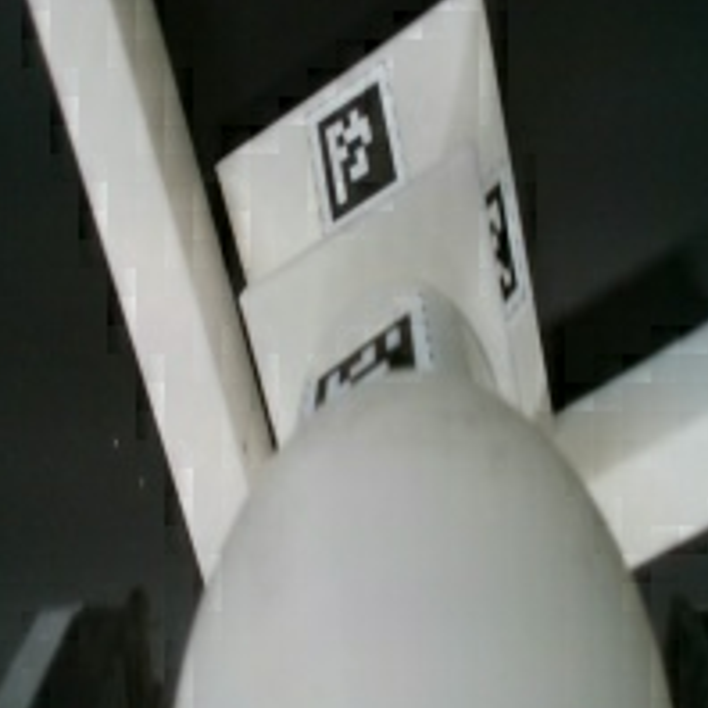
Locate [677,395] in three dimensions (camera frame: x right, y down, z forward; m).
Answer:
(0.100, 0.007, 0.173)

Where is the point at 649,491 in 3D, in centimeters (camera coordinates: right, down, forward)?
(8.8, 2.3, 16.6)

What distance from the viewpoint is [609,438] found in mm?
175

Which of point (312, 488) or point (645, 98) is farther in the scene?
point (645, 98)

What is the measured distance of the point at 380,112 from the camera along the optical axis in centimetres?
16.5

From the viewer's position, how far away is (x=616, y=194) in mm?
181

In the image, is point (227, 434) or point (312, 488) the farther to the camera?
point (227, 434)

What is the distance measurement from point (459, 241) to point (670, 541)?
9.7cm

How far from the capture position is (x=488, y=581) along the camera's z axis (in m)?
0.053

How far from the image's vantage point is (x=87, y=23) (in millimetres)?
150

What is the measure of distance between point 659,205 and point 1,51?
0.212 metres

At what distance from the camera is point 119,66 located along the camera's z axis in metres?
0.152

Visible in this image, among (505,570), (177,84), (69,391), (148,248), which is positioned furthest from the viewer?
(69,391)

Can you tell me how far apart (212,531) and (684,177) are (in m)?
0.163

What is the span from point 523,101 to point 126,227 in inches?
4.75

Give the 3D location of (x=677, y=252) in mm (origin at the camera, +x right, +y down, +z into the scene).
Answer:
(107, -19, 184)

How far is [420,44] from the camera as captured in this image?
0.164 meters

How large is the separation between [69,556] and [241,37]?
125 mm

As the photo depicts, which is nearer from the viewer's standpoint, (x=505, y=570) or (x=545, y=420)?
(x=505, y=570)

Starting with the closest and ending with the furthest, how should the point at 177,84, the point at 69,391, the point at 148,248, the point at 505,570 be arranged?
the point at 505,570
the point at 148,248
the point at 177,84
the point at 69,391

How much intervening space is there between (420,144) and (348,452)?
109mm

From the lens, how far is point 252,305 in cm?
12.7

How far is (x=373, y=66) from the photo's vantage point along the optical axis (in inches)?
6.61
